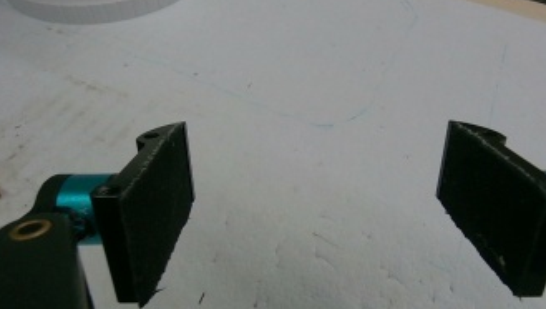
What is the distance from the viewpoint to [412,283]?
0.504 feet

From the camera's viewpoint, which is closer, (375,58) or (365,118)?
(365,118)

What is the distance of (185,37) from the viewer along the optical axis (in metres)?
0.27

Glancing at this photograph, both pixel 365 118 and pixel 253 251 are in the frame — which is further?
pixel 365 118

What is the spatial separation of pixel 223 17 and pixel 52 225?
247mm

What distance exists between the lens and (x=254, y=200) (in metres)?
0.18

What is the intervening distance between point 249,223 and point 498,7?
11.09 inches

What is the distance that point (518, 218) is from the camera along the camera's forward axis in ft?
0.25

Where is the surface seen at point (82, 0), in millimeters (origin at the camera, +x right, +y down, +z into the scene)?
(-144, -116, 279)

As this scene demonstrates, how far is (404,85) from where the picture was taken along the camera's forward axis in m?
0.23

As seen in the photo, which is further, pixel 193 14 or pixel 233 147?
pixel 193 14

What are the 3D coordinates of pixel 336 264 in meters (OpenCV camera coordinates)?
(0.028, 0.050, 0.160)

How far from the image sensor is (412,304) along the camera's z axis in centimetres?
14.8

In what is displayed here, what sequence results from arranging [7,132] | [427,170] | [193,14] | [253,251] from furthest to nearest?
[193,14] > [7,132] > [427,170] > [253,251]

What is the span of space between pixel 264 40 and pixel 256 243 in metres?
0.16

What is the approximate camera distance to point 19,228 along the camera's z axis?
70 mm

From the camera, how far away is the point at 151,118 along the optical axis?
21.8 cm

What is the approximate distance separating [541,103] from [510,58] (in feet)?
0.15

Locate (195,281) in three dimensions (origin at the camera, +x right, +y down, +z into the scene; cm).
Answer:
(-3.4, 5.5, 15.6)

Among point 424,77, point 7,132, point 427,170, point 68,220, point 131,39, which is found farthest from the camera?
point 131,39

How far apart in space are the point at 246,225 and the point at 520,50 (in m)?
0.24

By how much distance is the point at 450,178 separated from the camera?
106 millimetres
